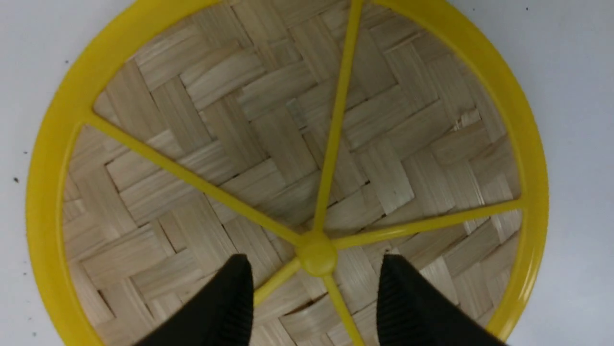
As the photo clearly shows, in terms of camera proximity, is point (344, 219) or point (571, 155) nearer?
point (344, 219)

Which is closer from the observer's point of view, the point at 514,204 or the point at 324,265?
the point at 324,265

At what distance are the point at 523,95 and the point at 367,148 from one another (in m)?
0.075

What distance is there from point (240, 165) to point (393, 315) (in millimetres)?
88

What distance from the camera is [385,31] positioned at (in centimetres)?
17.5

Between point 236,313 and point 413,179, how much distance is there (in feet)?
0.348

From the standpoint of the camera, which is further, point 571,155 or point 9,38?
point 571,155

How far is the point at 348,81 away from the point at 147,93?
78 mm

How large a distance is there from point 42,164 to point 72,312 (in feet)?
0.201

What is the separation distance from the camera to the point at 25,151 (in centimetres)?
17.5

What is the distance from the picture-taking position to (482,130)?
0.604 feet

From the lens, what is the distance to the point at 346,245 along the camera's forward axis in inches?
6.72

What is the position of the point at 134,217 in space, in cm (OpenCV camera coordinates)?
(-6.8, 1.5, 17.0)

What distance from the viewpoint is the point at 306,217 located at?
169 millimetres

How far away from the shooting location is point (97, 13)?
0.562ft

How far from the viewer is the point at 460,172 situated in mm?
183

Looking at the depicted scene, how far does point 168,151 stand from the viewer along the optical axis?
16.7 cm

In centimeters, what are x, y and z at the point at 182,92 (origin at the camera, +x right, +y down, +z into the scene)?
(-4.9, -3.3, 16.6)

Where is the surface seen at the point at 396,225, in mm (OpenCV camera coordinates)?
(36, 19, 177)

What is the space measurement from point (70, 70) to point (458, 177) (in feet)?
0.526

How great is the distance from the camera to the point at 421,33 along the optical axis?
7.00 inches
